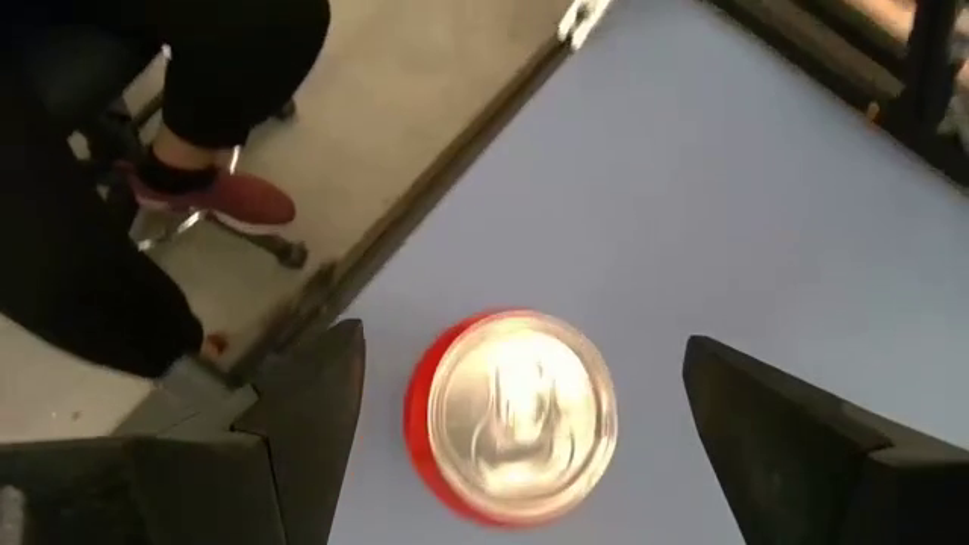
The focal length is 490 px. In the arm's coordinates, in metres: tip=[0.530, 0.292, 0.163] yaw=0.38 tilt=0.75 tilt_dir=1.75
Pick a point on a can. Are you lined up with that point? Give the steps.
Can: at (515, 407)
Going straight down, the gripper lands at: (513, 380)
Error right in the picture ≈ 0.001 m
Error up in the picture ≈ -0.007 m
Picture right, in the arm's axes = (cos(yaw), sin(yaw)) = (cos(0.38), sin(0.38)) = (0.929, 0.371)
Picture up, in the arm's axes = (-sin(yaw), cos(yaw)) = (-0.371, 0.929)
Move = error right × picture right + error up × picture up = 0.001 × (0.929, 0.371) + (-0.007) × (-0.371, 0.929) = (0.004, -0.006) m
Target = tip + move = (0.530, 0.292) + (0.004, -0.006) = (0.534, 0.286) m
Length of the move = √(0.004² + (-0.006)²) = 0.007 m
Lined up (within 0.02 m)? 0.007 < 0.02, so yes
